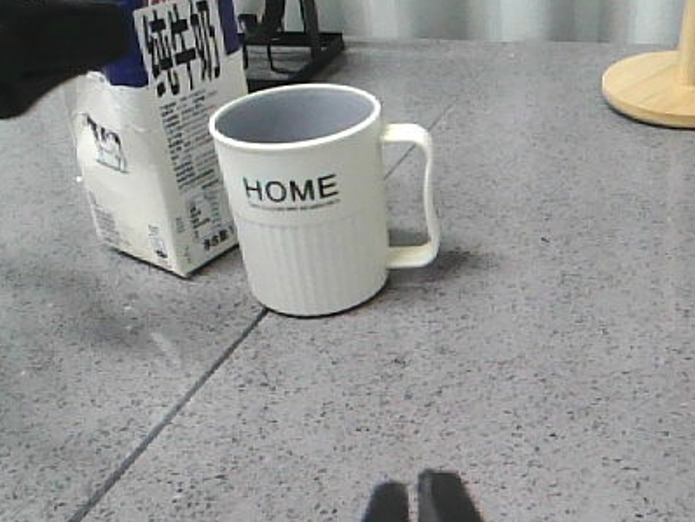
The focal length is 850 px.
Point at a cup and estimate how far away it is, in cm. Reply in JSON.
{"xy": [299, 147], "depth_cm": 37.2}
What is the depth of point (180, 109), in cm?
43.7
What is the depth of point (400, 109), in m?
0.677
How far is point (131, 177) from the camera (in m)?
0.453
